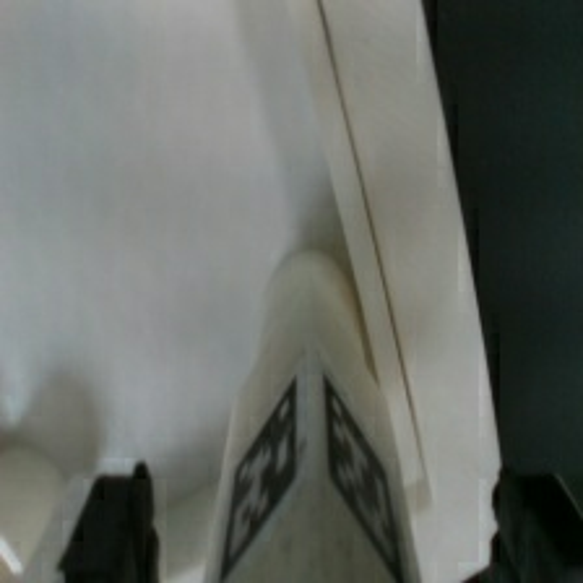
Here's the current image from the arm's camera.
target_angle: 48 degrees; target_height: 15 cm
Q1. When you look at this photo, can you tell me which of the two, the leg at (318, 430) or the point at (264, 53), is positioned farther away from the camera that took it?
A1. the point at (264, 53)

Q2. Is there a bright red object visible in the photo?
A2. No, there is no bright red object visible.

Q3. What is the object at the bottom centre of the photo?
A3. A pale rounded piece with black-and-white markers

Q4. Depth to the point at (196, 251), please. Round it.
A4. 14 cm

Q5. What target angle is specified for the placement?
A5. The specified target angle is 48 degrees.

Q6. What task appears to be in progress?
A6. Possibly furniture assembly

